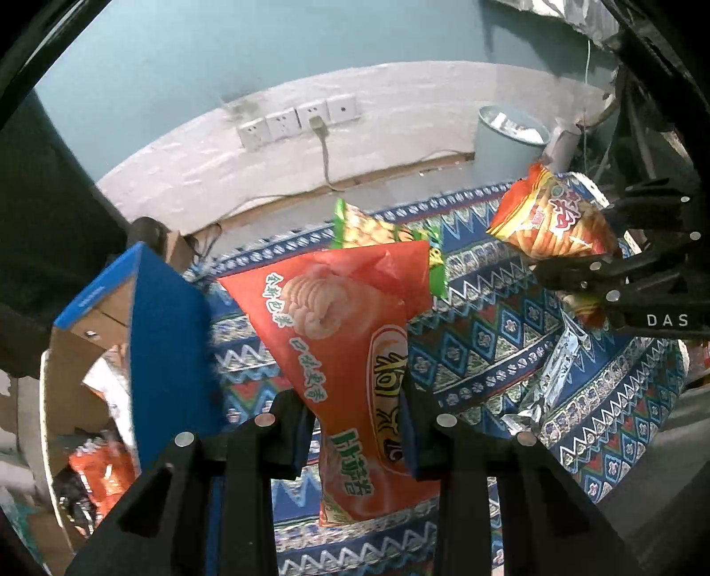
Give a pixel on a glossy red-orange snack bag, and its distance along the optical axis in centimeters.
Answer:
(350, 336), 9.6 centimeters

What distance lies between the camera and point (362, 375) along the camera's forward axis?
94 mm

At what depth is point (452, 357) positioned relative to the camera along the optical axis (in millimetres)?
245

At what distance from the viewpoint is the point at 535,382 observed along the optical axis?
20.3 centimetres

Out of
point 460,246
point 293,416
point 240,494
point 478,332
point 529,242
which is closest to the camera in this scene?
point 240,494

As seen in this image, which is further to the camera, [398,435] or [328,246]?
[328,246]

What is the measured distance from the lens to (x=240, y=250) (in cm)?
29.5

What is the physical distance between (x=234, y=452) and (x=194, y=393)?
0.17 m

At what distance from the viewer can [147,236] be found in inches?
25.98

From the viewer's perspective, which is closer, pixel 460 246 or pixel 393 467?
pixel 393 467

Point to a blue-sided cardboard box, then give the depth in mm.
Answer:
[164,336], 183 mm

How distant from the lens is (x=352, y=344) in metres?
0.10

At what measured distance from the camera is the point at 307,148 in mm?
720

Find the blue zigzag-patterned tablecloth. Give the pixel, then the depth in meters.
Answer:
(487, 350), 0.244 meters

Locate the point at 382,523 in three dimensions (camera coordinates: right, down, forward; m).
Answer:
(0.024, 0.187, 0.169)

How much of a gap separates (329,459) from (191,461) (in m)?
0.05

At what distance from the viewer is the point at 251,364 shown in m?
0.24

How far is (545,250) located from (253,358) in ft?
0.81

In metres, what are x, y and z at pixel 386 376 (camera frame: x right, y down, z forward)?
(0.012, 0.028, 0.097)

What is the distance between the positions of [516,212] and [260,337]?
0.15 m
